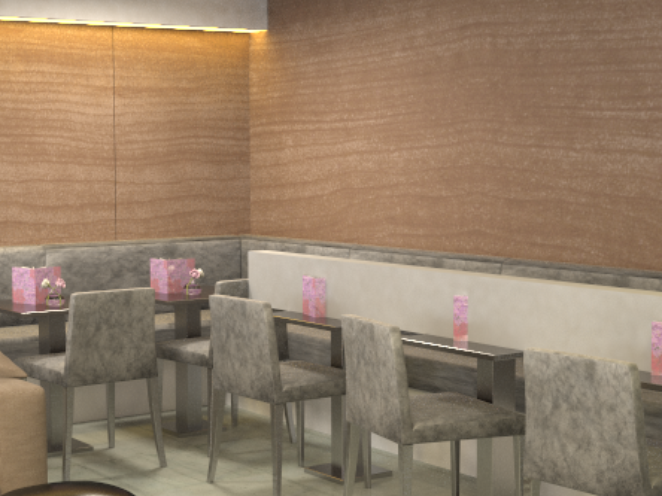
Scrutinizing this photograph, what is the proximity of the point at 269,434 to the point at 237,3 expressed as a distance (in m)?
2.41

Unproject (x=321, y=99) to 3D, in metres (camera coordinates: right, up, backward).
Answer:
(-0.05, 0.78, -6.88)

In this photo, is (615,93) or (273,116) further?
(273,116)

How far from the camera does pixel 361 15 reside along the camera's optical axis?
21.6ft

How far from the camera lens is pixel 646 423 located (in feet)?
14.9

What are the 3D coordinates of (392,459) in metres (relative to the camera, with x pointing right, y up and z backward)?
(0.26, -0.90, -5.65)

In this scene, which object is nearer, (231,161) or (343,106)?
(343,106)

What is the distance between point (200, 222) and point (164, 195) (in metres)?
0.27

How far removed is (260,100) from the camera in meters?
7.34

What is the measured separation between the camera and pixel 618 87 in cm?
529

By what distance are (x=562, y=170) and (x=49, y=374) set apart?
228 centimetres

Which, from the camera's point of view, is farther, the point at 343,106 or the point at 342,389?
the point at 343,106

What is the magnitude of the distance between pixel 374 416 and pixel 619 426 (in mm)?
1048

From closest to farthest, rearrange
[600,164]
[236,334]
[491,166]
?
[236,334] → [600,164] → [491,166]

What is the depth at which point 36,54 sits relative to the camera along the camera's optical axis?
261 inches

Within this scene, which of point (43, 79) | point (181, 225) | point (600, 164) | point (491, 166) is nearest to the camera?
point (600, 164)

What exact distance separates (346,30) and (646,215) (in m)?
2.10

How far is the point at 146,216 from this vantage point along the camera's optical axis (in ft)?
23.2

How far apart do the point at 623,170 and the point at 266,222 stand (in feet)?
8.41

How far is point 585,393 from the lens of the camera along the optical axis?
11.8 ft

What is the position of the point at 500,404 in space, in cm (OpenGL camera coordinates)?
(59, -55, -463)

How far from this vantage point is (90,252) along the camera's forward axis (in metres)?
6.69

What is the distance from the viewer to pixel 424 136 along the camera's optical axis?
624 centimetres
